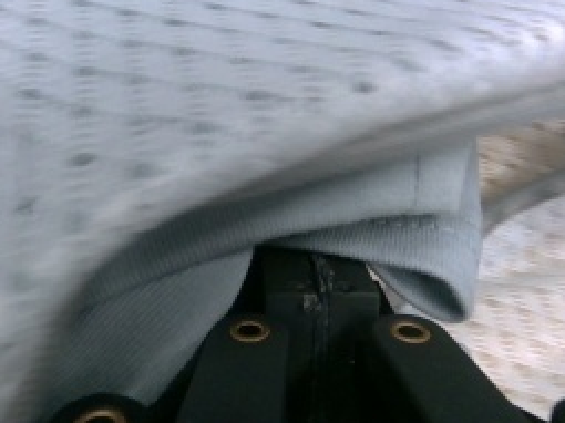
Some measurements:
Operator: Can you see whether the spot at pixel (262, 335) or the spot at pixel (526, 337) is farther from the camera? Answer in a sentence.
Robot: That's the spot at pixel (526, 337).
